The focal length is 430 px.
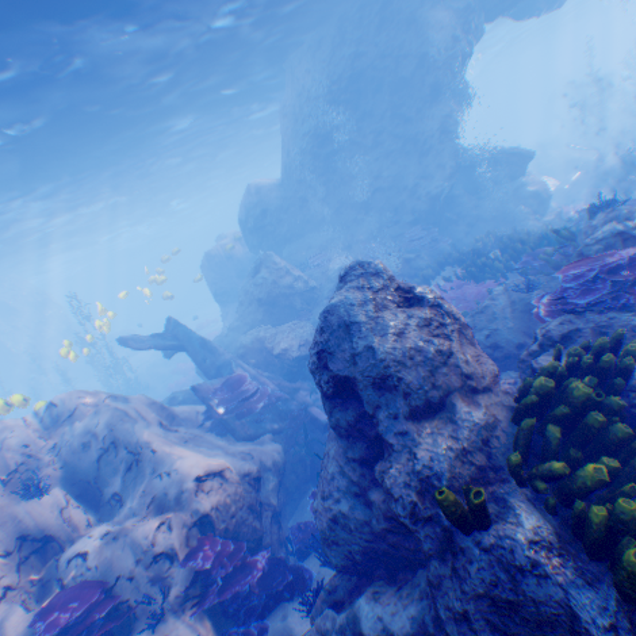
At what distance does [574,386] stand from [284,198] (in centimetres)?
1957

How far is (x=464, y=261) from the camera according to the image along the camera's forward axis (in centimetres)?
1538

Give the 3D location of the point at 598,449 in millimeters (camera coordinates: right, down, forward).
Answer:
(2760, 1298, 4380)

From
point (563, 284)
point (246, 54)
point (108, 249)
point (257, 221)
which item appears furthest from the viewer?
point (108, 249)

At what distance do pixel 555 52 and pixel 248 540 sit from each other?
296 feet

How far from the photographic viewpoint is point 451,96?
20207 mm

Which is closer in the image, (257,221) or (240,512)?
(240,512)

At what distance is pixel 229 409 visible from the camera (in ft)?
39.6

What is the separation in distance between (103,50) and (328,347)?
13161 mm

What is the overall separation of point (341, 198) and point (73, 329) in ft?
119

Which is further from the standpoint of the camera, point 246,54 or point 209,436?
point 246,54

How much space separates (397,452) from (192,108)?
21.5m

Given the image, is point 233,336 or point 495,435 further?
point 233,336

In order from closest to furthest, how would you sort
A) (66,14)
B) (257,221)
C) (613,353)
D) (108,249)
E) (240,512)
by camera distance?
1. (613,353)
2. (240,512)
3. (66,14)
4. (257,221)
5. (108,249)

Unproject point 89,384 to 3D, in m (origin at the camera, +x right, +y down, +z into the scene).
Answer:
(-21.30, 6.23, 39.75)

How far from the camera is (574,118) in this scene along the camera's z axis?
4931cm

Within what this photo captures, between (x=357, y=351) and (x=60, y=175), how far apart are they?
22.8 m

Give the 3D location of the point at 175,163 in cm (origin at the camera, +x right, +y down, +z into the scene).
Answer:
(-1001, -1082, 2977)

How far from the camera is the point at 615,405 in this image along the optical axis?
4.33 m

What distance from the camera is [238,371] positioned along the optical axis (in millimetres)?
14382

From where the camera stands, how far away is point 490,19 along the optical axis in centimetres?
1845

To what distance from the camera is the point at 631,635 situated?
10.2 ft

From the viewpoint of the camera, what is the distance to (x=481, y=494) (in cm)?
376
